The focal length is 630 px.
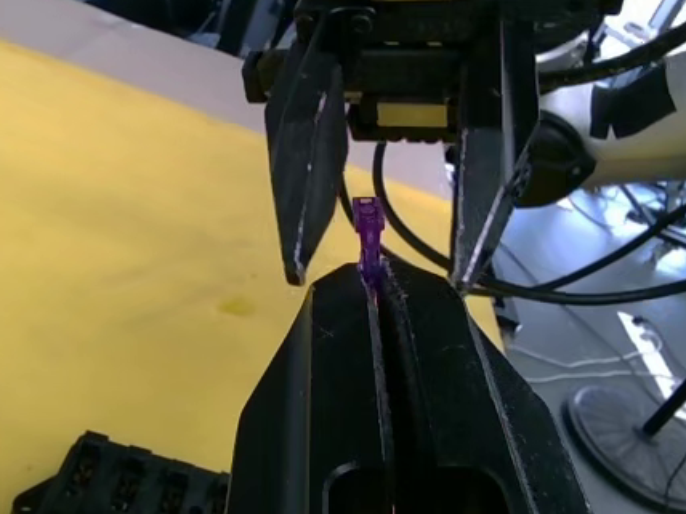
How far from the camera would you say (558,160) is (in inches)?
12.80

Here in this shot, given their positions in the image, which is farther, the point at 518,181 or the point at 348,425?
the point at 518,181

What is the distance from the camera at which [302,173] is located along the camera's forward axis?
0.137m

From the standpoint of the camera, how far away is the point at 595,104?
32.7cm

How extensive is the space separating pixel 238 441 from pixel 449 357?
0.080ft

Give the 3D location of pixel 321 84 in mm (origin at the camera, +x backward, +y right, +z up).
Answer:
(-151, -5, 42)

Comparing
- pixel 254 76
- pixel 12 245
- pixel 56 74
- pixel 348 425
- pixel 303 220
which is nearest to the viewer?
pixel 348 425

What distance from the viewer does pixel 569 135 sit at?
31.8cm

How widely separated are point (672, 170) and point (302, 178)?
10.38 inches

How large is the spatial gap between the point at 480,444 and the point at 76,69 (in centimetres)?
51.3

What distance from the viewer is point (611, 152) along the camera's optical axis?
0.329 m

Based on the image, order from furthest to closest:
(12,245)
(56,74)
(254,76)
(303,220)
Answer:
(56,74), (12,245), (254,76), (303,220)

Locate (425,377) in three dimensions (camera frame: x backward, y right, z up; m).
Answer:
(-0.069, 0.009, -0.013)

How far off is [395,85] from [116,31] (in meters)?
0.552

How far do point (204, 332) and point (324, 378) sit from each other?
0.808ft

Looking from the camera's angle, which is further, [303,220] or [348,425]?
[303,220]

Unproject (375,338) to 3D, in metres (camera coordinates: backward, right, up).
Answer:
(-0.074, 0.004, -0.009)

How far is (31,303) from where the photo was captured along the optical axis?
0.279 meters

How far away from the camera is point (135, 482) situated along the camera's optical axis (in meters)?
0.201

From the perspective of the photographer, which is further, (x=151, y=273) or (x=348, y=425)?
(x=151, y=273)

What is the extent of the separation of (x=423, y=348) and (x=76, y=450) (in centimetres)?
16.6

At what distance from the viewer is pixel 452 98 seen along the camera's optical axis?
0.170 metres

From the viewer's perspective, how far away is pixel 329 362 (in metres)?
0.070
